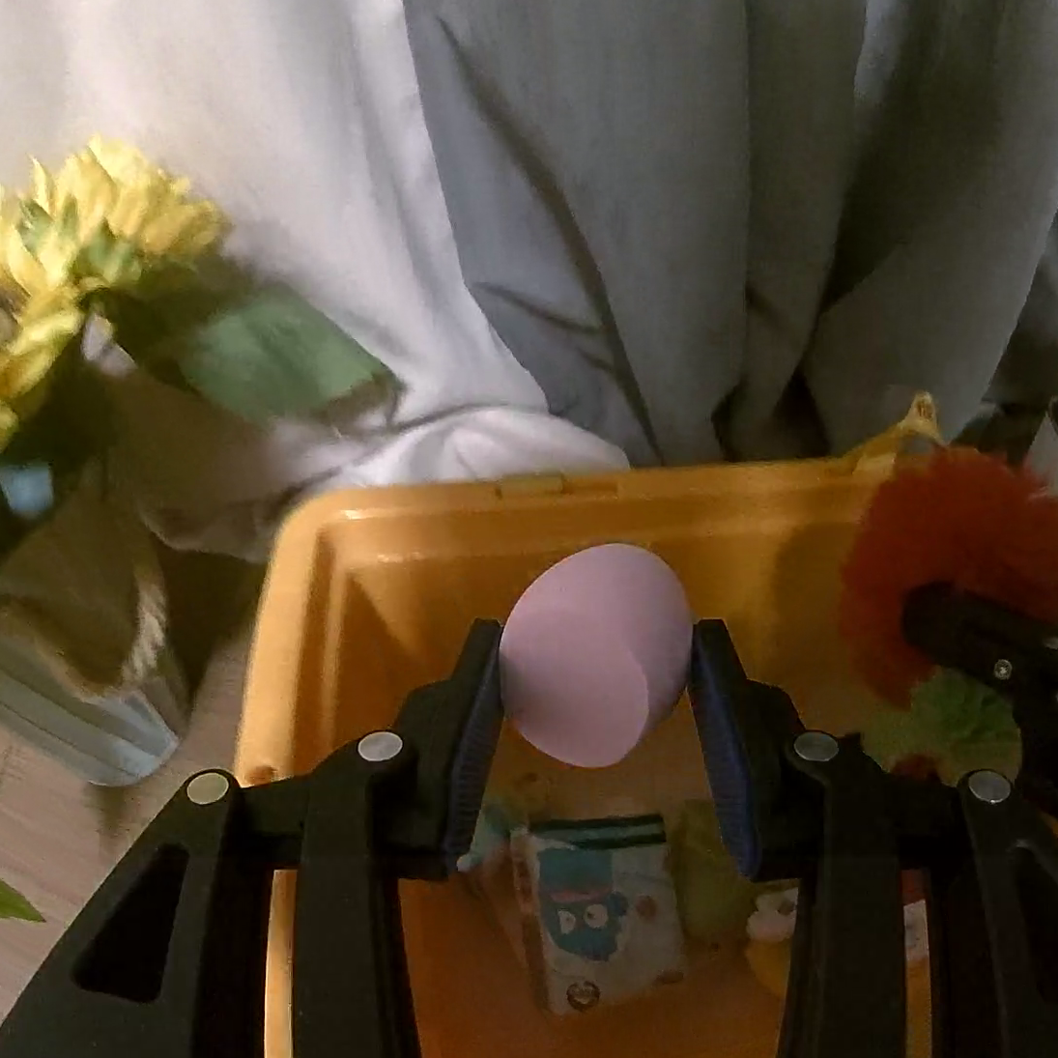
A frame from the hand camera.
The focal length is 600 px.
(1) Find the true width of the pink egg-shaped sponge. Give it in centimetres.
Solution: 4.3 centimetres
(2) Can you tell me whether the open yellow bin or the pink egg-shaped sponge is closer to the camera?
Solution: the pink egg-shaped sponge
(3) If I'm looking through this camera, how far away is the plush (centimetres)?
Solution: 14.2 centimetres
